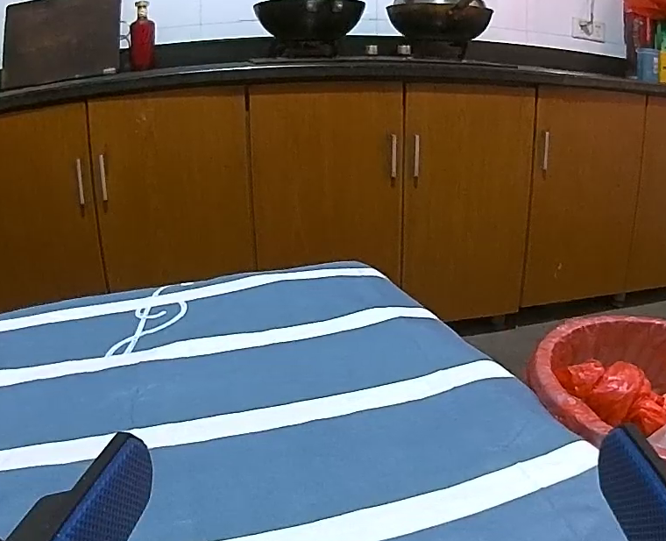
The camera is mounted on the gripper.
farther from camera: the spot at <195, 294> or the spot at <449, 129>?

spot at <449, 129>

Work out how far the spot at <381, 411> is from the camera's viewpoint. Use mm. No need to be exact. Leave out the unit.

406

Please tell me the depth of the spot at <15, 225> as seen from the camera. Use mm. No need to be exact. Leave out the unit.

1162

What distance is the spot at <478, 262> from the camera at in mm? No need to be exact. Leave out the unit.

1448

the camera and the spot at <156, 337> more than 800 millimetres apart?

No

